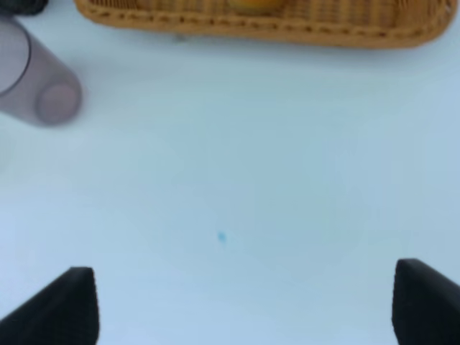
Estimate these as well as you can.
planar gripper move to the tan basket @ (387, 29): 11.9 centimetres to the right, 5.0 centimetres up.
